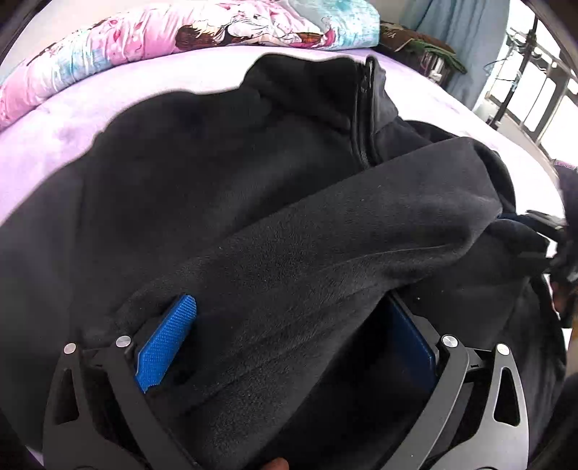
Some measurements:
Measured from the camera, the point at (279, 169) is fourteen centimetres away.
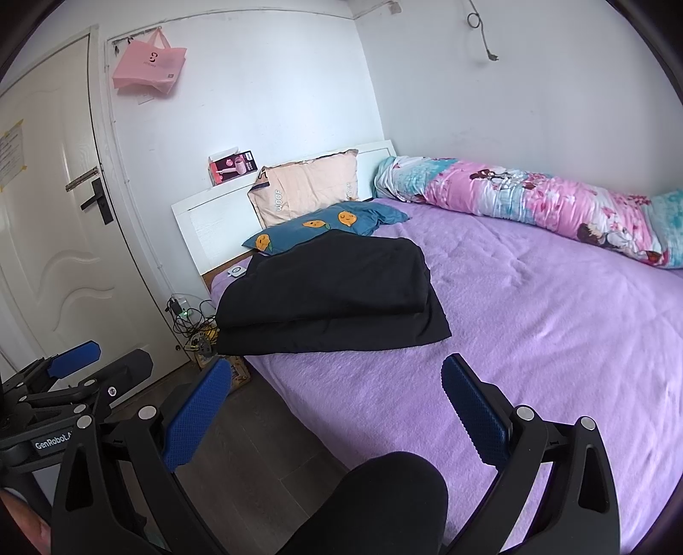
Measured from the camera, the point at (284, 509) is sixty-one centimetres away.
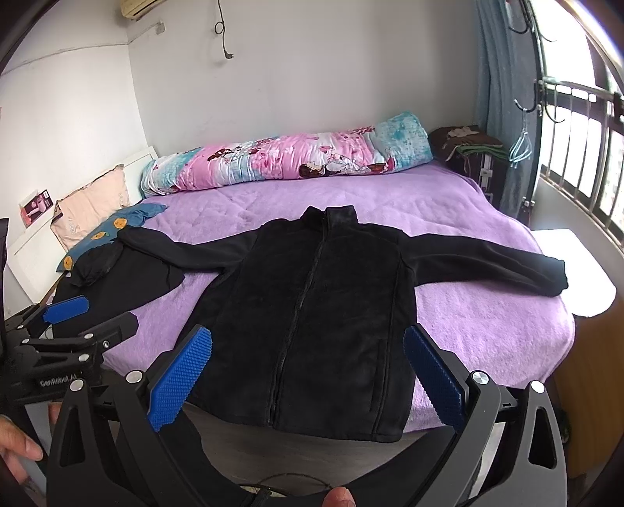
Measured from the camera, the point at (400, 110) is one hundred thirty centimetres away.
